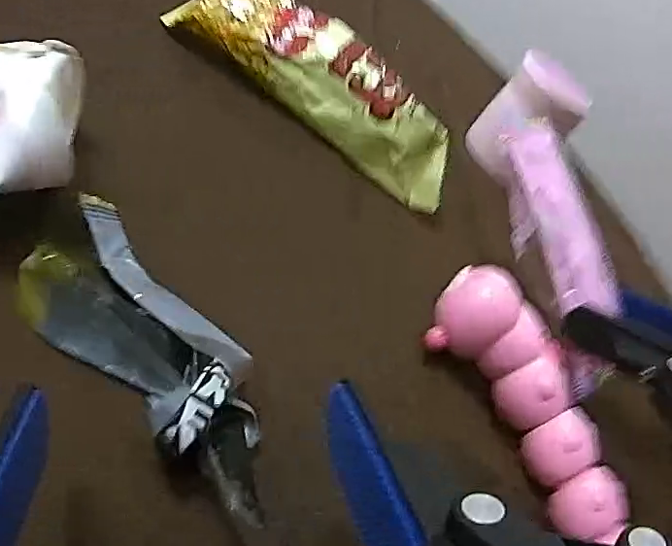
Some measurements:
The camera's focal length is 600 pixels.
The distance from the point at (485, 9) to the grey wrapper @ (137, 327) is 105.3 centimetres.
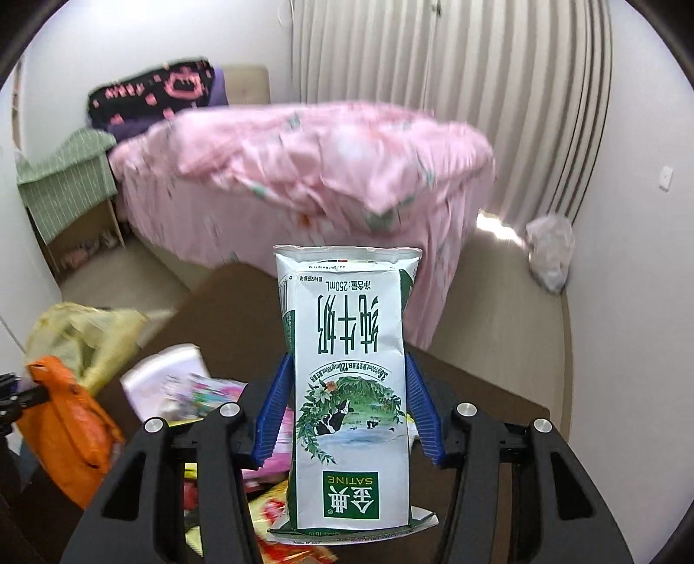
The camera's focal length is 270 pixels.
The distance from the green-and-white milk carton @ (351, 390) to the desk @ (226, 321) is 27.2 centimetres.
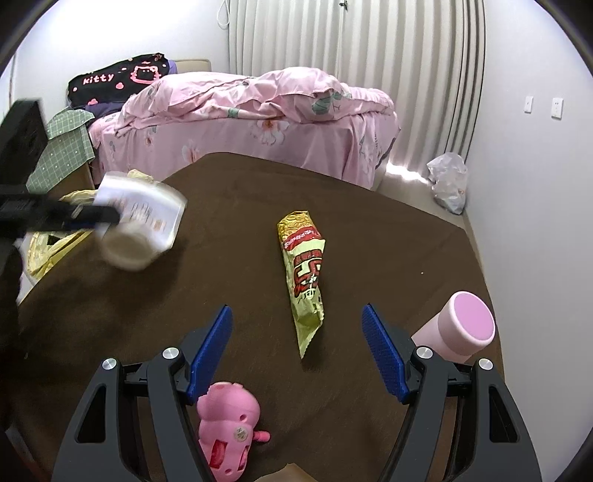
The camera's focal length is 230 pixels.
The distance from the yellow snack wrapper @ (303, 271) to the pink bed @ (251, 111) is 48.1 centimetres.
